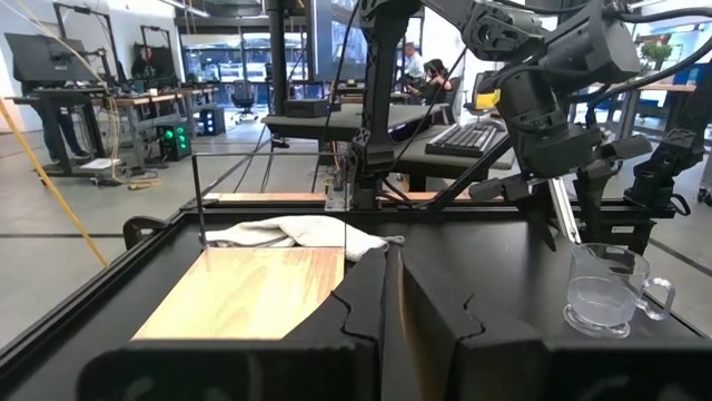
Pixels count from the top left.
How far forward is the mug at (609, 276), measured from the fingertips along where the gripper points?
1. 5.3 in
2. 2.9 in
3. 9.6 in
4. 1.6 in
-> 3
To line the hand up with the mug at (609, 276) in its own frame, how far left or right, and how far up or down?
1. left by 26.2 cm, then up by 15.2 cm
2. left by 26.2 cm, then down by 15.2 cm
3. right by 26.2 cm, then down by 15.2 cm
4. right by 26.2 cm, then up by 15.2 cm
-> 3
